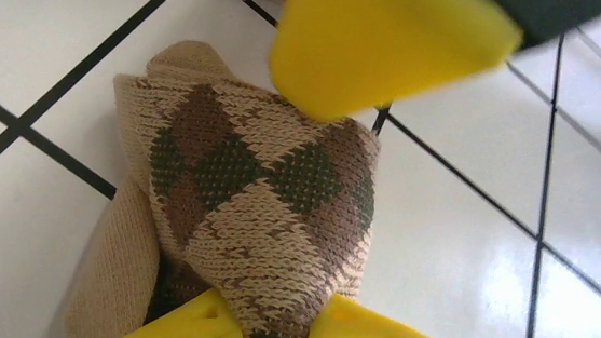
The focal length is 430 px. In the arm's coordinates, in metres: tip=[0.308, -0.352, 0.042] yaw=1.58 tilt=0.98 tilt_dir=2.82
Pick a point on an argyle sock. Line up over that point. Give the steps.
Argyle sock: at (256, 192)
Spot straight below the gripper: (260, 317)
Offset right in the picture ≈ -0.011 m
Offset up in the picture ≈ 0.020 m
Picture right, in the arm's axes = (cos(yaw), sin(yaw)) = (cos(1.58), sin(1.58)) = (-0.009, 1.000)
Picture up, in the arm's axes = (-sin(yaw), cos(yaw)) = (-1.000, -0.009)
Move = offset right × picture right + offset up × picture up = -0.011 × (-0.009, 1.000) + 0.020 × (-1.000, -0.009) = (-0.020, -0.011) m
Goal = tip + move = (0.308, -0.352) + (-0.020, -0.011) = (0.288, -0.363) m
Distance to move = √((-0.020)² + (-0.011)²) = 0.023 m
Lined up before the move (within 0.02 m)? 0.023 ≥ 0.02, so no
